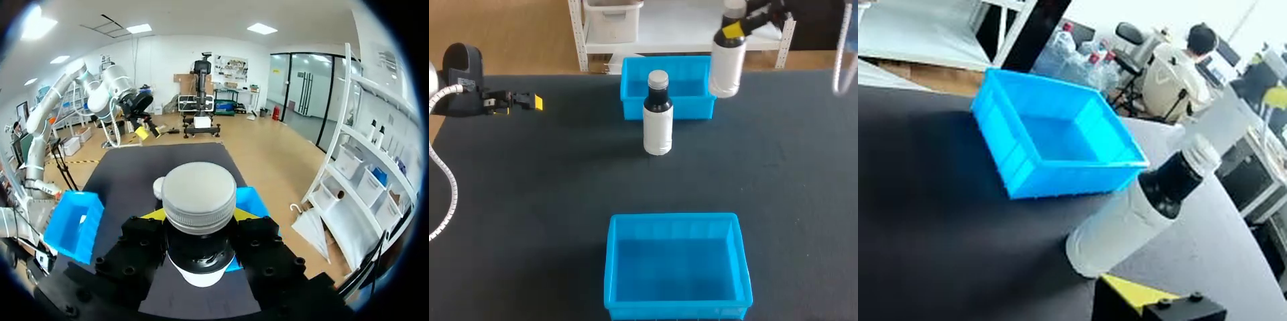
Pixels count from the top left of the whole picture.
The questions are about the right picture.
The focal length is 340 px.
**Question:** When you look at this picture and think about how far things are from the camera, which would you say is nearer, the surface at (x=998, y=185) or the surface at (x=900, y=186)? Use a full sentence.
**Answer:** Depth-wise, of the surface at (x=998, y=185) and the surface at (x=900, y=186), the nearer is the surface at (x=900, y=186).

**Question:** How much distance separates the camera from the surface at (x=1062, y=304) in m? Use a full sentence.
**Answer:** From the lens, the surface at (x=1062, y=304) is about 0.338 m away.

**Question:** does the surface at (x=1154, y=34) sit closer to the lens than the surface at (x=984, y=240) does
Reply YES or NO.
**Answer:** NO.

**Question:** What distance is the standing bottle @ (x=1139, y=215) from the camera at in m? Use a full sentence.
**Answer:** The camera is separated from the standing bottle @ (x=1139, y=215) by 0.326 m.

